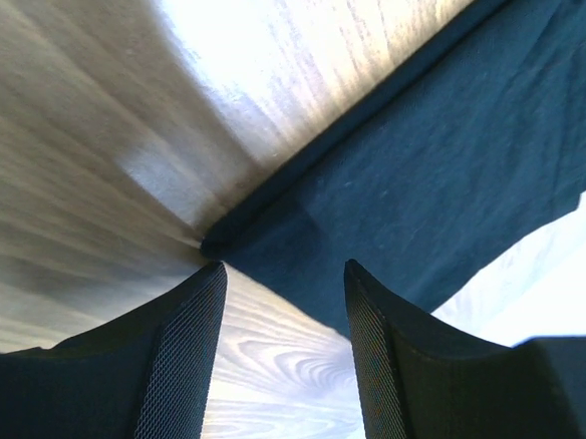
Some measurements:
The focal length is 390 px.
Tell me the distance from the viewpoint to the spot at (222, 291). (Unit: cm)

15.3 centimeters.

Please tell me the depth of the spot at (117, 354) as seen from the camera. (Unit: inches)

2.6 inches.

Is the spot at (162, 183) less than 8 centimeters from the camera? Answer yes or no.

No.

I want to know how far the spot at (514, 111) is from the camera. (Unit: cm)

18.1 centimeters.

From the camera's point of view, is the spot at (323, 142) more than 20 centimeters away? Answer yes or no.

No.

